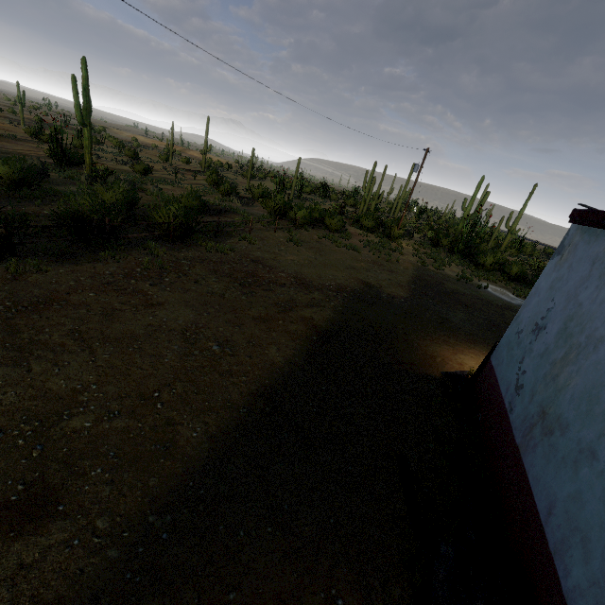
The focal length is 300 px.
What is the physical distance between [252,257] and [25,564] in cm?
1129

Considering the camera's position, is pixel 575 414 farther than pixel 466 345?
No

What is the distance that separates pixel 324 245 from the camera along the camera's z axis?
19125 mm

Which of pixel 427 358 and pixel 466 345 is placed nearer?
pixel 427 358

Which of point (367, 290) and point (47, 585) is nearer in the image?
point (47, 585)

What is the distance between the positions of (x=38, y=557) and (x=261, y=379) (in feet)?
11.6

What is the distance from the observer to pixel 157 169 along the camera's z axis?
1711 inches

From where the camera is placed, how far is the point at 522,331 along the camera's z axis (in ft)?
19.6

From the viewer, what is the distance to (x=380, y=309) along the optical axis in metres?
10.4

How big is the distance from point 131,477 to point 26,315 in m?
4.53

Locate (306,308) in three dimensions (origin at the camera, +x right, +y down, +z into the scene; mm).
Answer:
(127, 184, 9055)

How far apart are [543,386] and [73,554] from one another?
611cm

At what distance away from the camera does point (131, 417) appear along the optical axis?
4375 mm

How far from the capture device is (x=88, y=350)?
5.34 meters

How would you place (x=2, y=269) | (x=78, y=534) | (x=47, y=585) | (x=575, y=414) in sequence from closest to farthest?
(x=47, y=585)
(x=78, y=534)
(x=575, y=414)
(x=2, y=269)

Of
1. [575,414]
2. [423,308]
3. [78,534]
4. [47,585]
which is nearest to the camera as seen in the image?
[47,585]

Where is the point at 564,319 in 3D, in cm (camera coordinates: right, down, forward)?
(407, 26, 470)

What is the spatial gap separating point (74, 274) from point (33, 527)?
22.2 ft

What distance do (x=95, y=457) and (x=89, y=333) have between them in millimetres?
2901

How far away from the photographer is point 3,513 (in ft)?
9.94

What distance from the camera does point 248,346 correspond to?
6.60m

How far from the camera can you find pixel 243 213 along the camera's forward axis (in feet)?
69.4

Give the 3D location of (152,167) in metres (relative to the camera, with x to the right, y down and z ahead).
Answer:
(-20.14, -18.10, 40.66)
